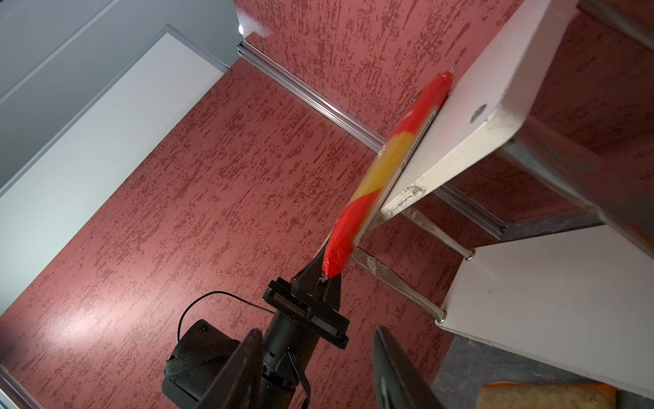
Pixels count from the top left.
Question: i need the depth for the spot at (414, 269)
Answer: approximately 70.0 cm

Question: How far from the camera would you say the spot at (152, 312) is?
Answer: approximately 61.2 cm

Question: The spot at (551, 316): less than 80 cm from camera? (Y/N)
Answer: Y

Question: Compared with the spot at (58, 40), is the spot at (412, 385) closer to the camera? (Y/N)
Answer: Y

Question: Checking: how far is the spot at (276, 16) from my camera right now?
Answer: approximately 60.4 cm

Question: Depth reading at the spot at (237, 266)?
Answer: approximately 65.4 cm

